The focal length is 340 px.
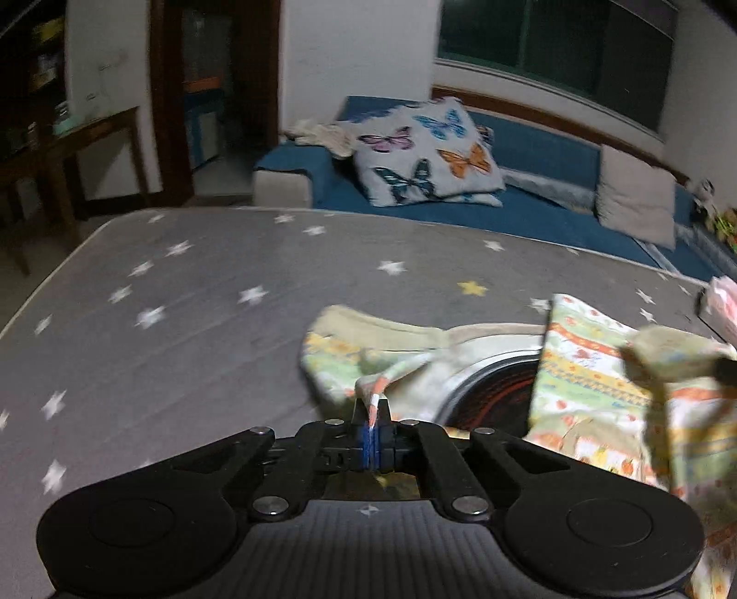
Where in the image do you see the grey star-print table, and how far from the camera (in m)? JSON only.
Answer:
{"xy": [184, 295], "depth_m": 0.293}

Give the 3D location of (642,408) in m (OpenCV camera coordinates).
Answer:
(0.241, 0.076, 0.226)

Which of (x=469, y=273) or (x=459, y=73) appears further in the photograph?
(x=459, y=73)

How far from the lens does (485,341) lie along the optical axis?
0.278m

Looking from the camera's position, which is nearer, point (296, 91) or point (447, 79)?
point (296, 91)

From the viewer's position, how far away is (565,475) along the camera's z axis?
0.215ft

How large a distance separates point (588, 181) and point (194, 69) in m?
3.610

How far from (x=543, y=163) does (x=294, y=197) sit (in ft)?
4.235

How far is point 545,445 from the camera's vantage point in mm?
205

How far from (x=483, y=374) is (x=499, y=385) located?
0.015 meters

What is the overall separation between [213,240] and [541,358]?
1.215ft

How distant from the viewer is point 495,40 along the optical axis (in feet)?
5.296

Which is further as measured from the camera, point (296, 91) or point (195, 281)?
point (296, 91)

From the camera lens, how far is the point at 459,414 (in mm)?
226

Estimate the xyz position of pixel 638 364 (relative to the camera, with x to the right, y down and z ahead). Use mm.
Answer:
(269, 42, 265)

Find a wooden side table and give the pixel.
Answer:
[92, 138]

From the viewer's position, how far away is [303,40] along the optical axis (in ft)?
4.115

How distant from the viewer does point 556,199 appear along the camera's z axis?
1.538 meters

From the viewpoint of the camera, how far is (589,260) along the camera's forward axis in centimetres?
41.1

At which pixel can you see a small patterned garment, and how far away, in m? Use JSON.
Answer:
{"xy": [580, 364], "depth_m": 0.263}
